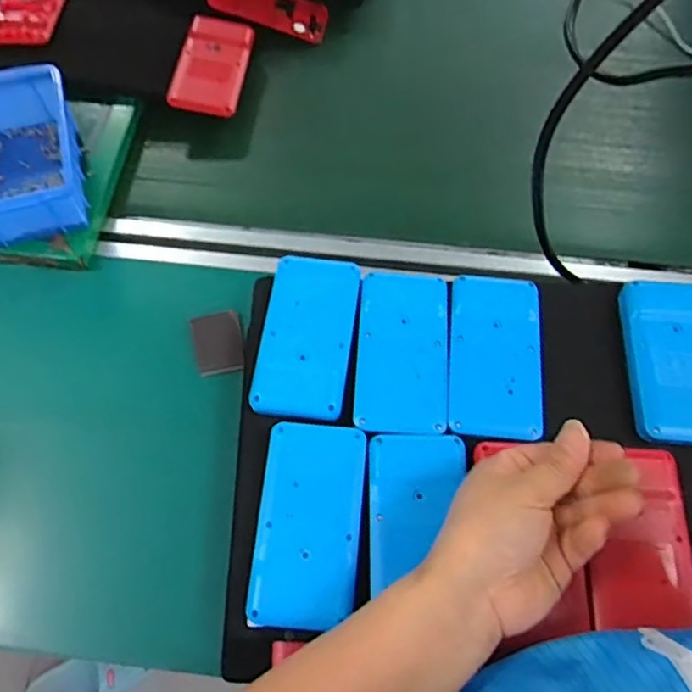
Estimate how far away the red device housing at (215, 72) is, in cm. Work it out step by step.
Edge pixels: (224, 19), (198, 113)
Real span ≈ 9.4 cm
Span in the image = √((224 − 198)² + (113 − 19)²) = 98 px
Focal length ≈ 610 px
Distance = focal length × real span / span in the image = 610 × 9.4 / 98 = 58.5 cm
